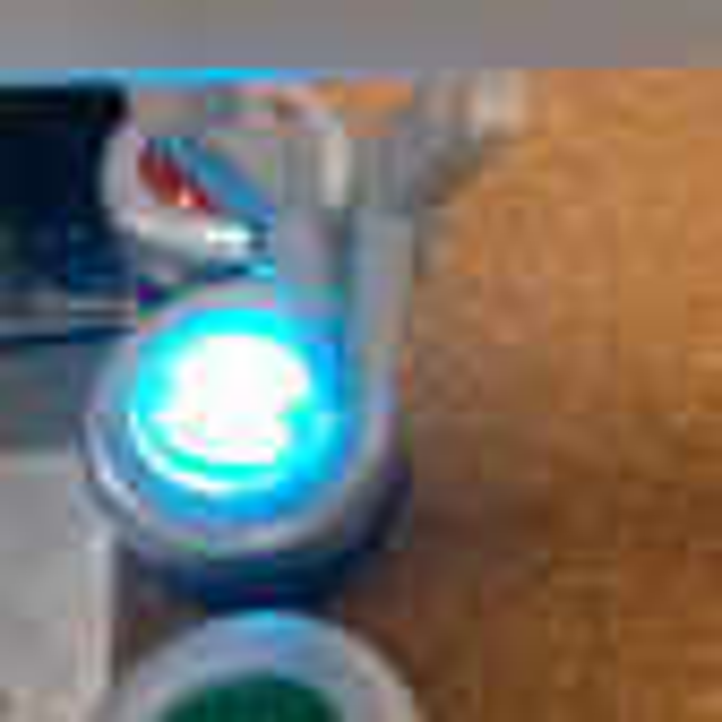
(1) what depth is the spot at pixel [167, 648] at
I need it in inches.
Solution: Approx. 6.6 inches.
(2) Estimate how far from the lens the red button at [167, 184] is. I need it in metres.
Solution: Approx. 0.231 metres.
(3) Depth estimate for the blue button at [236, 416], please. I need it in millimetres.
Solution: Approx. 186 millimetres.
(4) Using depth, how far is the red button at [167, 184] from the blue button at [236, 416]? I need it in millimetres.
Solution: Approx. 76 millimetres.
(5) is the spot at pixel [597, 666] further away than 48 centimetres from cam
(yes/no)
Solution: No.
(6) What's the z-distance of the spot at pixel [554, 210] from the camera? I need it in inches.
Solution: Approx. 10.7 inches.
